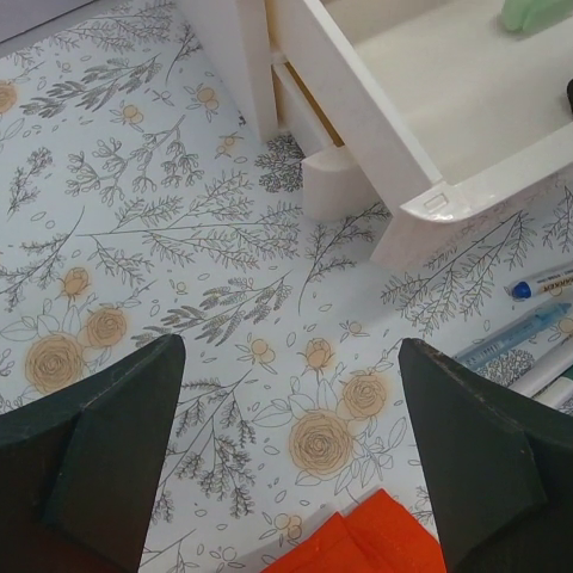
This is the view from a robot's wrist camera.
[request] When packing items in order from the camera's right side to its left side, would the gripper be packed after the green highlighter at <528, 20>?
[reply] yes
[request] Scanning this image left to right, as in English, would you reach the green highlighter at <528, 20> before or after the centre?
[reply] after
